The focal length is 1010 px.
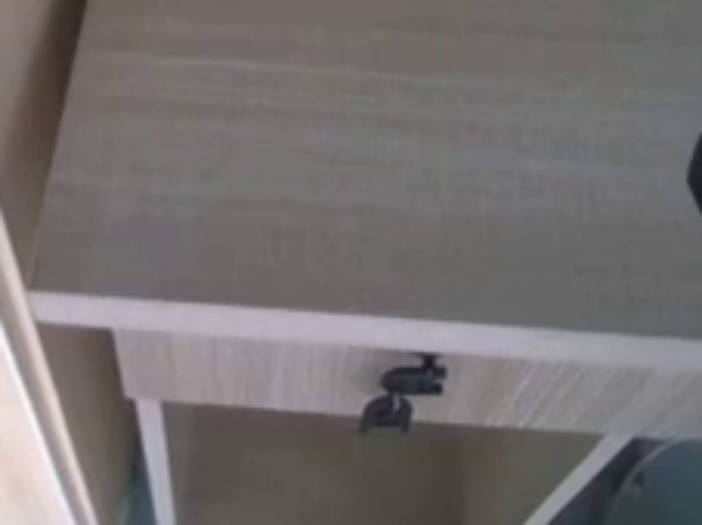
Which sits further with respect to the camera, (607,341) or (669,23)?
(669,23)

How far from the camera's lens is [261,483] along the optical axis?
97.0 cm

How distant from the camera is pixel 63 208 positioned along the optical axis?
42.2 cm

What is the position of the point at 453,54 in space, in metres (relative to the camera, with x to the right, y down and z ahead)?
(0.047, -0.100, 0.494)

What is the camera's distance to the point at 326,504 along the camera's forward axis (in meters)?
0.971

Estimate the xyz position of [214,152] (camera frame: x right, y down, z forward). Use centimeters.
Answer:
(-6.2, -4.9, 44.7)

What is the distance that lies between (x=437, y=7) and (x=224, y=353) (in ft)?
0.656

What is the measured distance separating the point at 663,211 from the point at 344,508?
585mm

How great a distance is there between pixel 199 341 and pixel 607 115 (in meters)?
0.215

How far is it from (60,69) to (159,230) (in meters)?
0.144

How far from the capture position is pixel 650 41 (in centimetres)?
51.5

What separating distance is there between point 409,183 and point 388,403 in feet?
0.337

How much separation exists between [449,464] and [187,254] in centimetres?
64.1

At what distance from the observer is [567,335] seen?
1.402ft

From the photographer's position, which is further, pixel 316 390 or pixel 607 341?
pixel 316 390

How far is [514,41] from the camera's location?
0.504 meters

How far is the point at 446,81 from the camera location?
0.485 meters

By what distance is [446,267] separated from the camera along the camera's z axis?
1.422ft

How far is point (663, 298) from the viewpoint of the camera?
440 mm

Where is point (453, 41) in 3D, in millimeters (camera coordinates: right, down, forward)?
(47, -107, 499)
